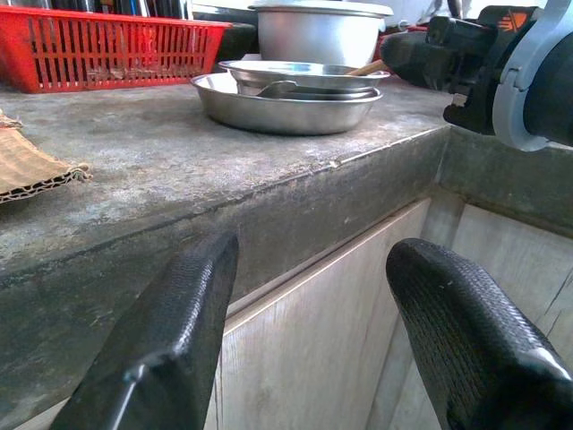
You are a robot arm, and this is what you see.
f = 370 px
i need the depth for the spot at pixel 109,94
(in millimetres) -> 429
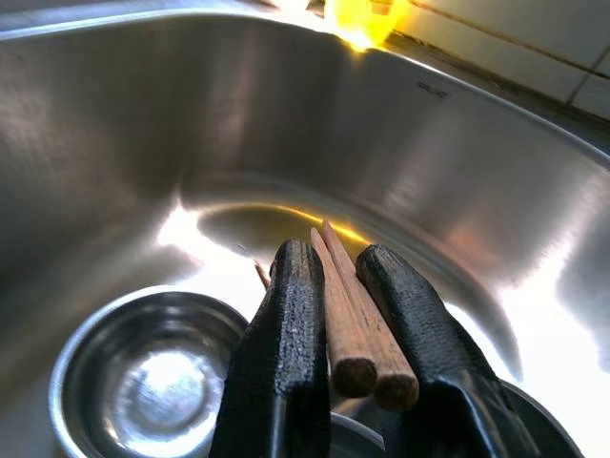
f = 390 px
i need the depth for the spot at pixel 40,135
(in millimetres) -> 257
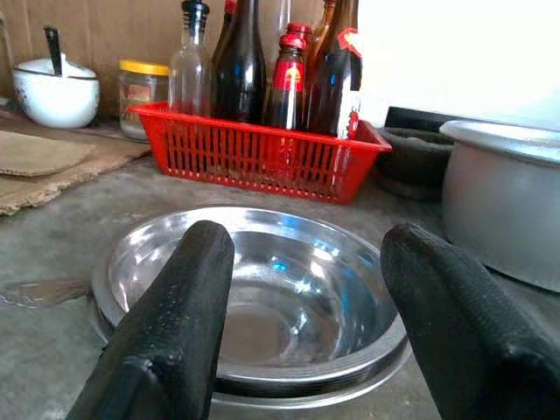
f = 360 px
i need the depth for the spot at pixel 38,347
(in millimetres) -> 179
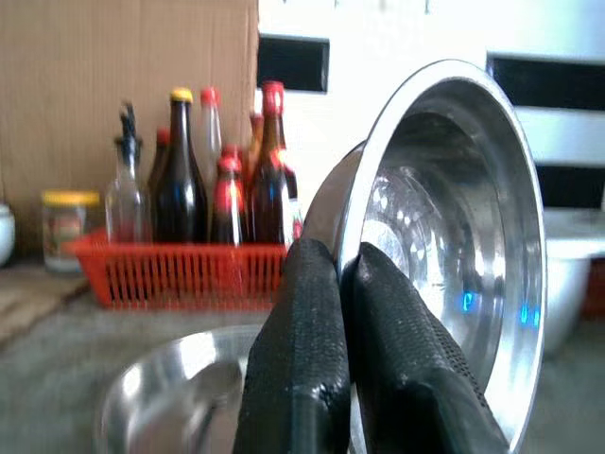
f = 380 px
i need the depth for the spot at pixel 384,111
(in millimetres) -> 98
